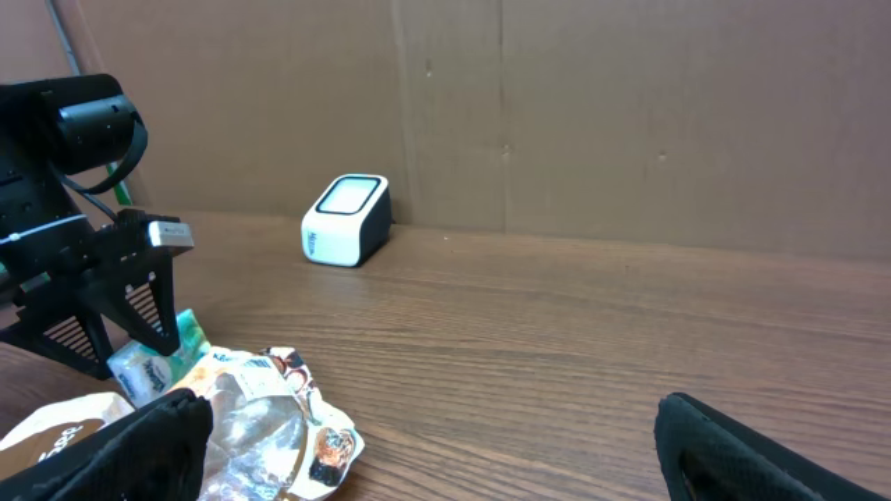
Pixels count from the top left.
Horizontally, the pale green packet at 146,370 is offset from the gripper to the left.
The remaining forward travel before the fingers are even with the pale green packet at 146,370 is 18.9 cm.
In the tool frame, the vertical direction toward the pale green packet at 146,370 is down.
